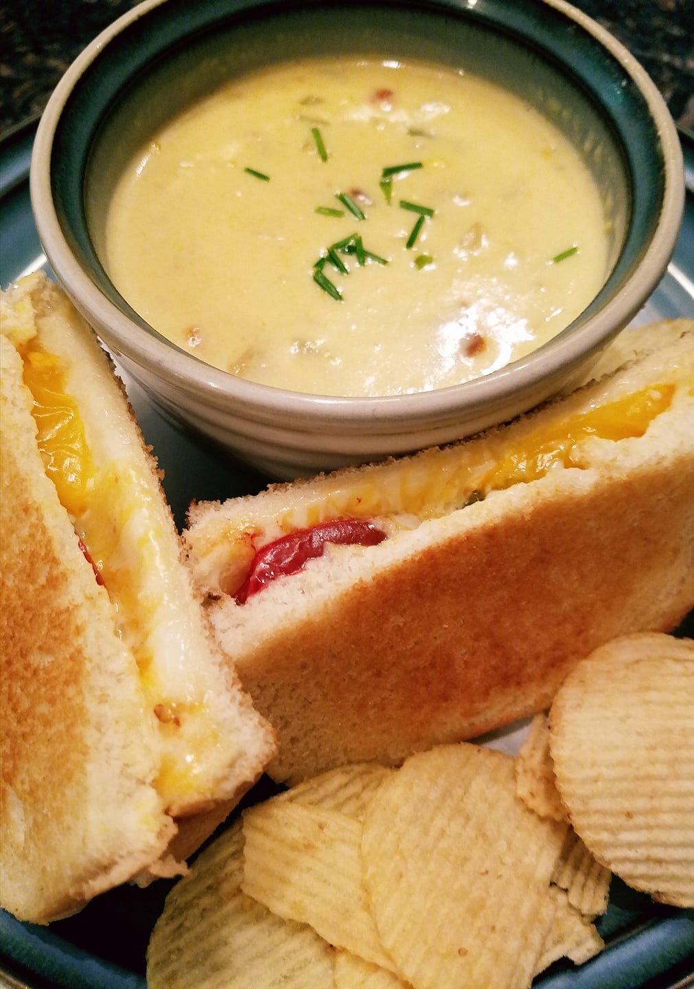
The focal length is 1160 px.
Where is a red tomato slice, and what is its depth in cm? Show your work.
Position in the image: (305, 550)
Edges: (235, 595), (372, 523)
Span in the image = sqrt((372 - 235)^2 + (595 - 523)^2) = 155 px
Actual span ≈ 3.2 cm
Distance from the camera = focal length * actual span / span in the image = 1160 * 3.2 / 155 = 23.9 cm
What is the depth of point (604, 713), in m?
0.237
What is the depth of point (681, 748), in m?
0.233
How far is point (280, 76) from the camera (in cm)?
29.9
